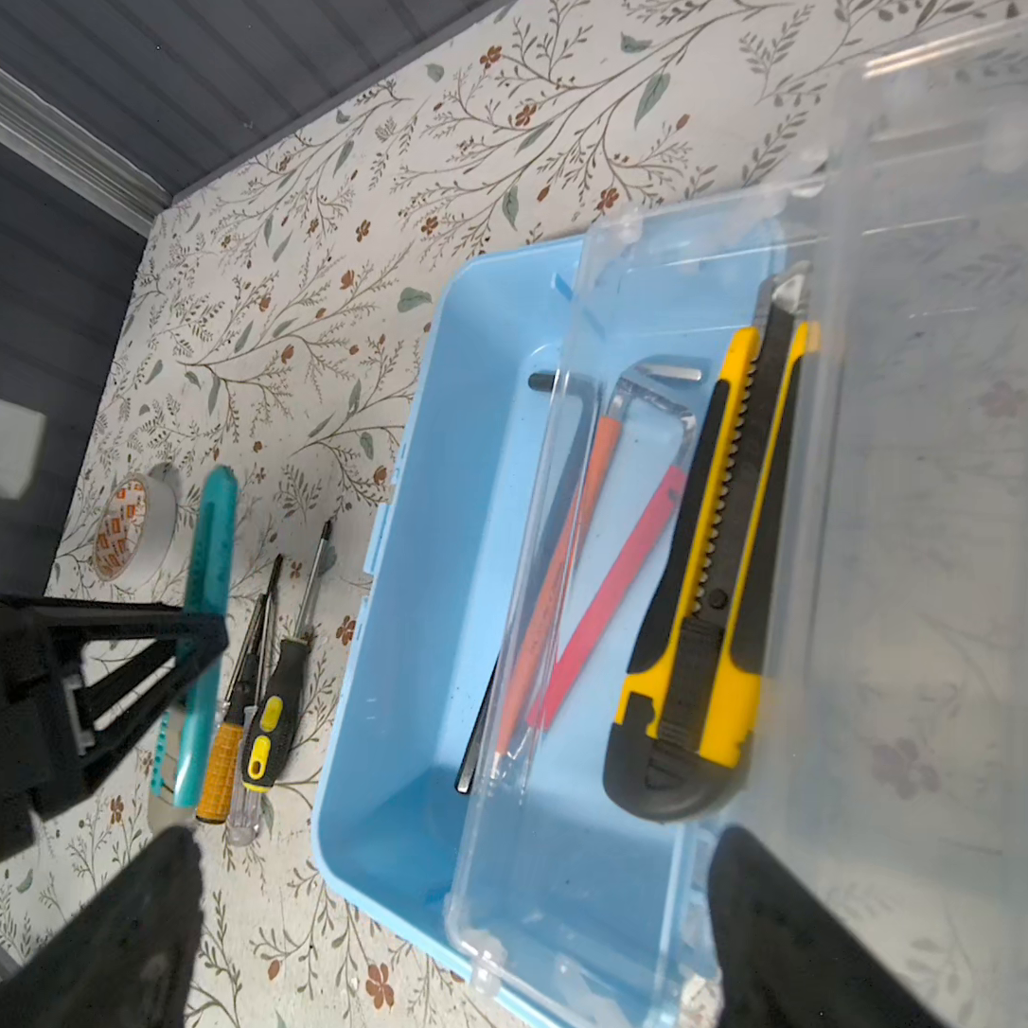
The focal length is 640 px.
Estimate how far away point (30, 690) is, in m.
0.213
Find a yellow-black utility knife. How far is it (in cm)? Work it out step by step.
Location: (686, 714)
Edges: (657, 821), (804, 265)
Size in pixels = √((804 − 657)² + (821 − 265)²) = 575 px
Real size ≈ 16.4 cm
Depth = focal length × real size / size in pixels = 640 × 16.4 / 575 = 18.3 cm
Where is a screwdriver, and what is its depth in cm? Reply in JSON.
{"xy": [282, 701], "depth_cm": 38.4}
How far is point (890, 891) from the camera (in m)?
0.208
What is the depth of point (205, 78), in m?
0.637
